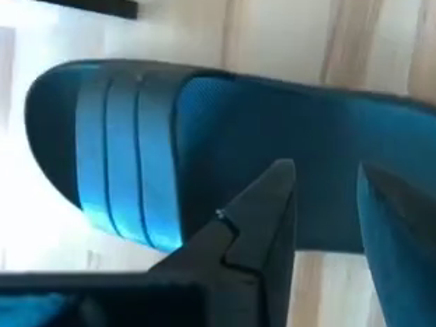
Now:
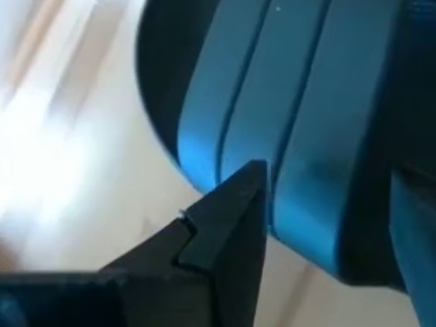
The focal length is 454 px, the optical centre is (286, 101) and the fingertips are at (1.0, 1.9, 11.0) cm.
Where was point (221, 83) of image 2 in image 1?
[96, 178]
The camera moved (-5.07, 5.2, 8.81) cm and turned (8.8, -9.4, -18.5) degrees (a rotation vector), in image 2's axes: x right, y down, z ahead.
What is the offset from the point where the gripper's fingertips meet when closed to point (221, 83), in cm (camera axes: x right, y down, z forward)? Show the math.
Same point in image 1: (96, 178)
Lens distortion: small
Corrected for the turn = (96, 178) rotated by (-8.8, 9.4, 18.5) degrees = (149, 193)
Parallax in y = 193 - 83 = 110 px
Pixels from centre = 193 - 101 = 92 px
Depth = (focal length * move down - pixels from centre * move ahead) / parallax = (454 * 5.2 - 92 * 8.81) / 110 = (2360.8 - 810.52) / 110 = 1550.28 / 110 = 14.1 cm
Right of the camera = (x - centre x) * depth / focal length = (221 - 286) * 14.1 / 454 = -2.0 cm
Down from the camera = (y - centre y) * depth / focal length = (83 - 101) * 14.1 / 454 = -0.6 cm
Offset = (right, down, depth) - fingertips = (-2.0, -0.6, 14.1) - (1.0, 1.9, 11.0) = (-3.0, -2.5, 3.1) cm
Between the fingers? no
